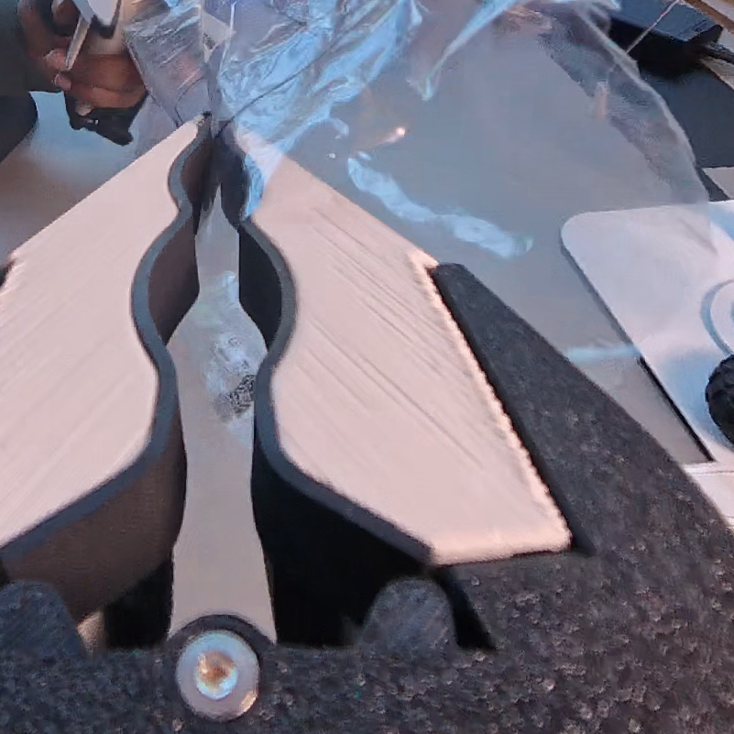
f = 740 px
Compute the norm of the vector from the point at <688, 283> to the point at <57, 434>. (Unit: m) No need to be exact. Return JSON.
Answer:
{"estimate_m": 0.44}
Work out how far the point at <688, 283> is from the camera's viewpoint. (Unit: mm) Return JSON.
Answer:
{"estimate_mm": 453}
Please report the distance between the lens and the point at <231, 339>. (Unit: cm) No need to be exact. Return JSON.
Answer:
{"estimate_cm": 37}
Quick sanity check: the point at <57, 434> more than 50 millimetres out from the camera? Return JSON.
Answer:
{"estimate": true}
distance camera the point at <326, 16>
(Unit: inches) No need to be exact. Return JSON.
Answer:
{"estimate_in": 6}
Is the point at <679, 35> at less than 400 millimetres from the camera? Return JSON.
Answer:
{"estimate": false}
